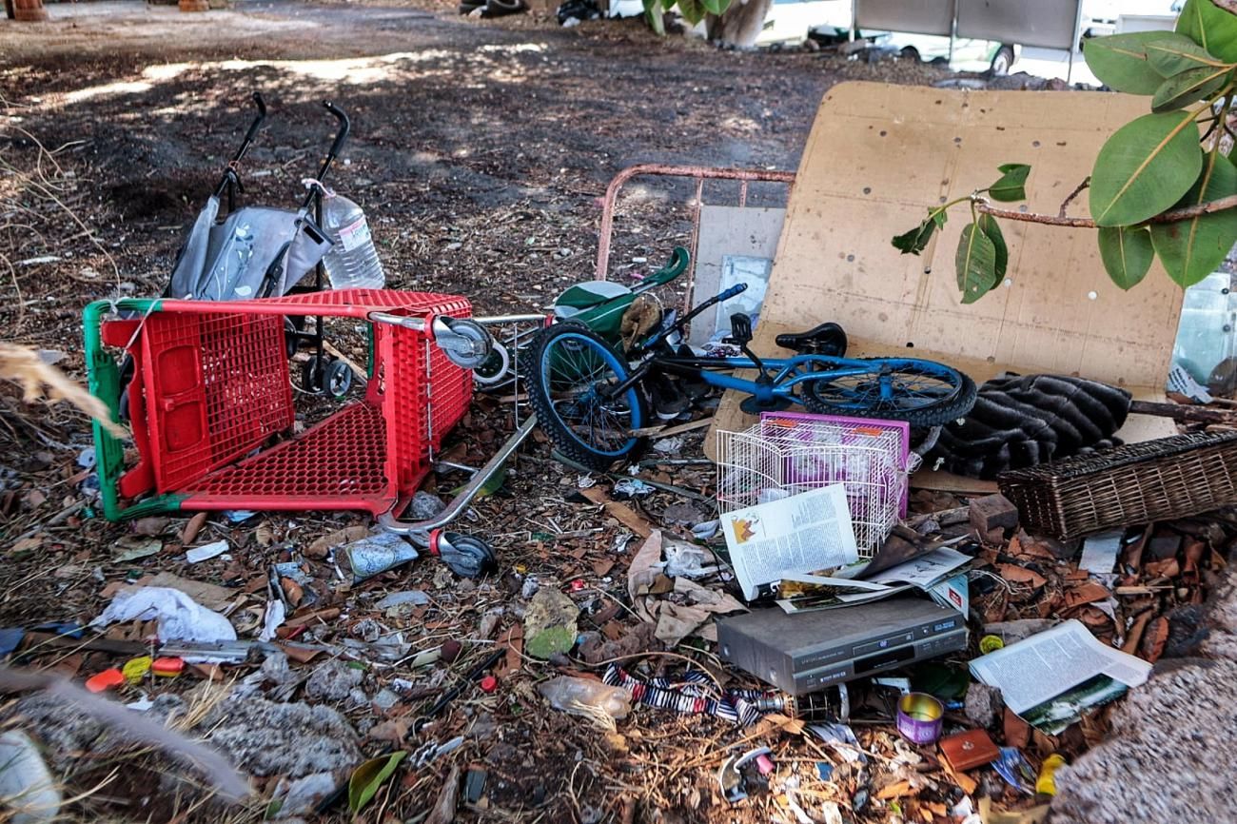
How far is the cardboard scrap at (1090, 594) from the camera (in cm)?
314.6
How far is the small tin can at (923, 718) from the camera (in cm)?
263.7
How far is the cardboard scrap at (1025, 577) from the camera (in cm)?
324.8
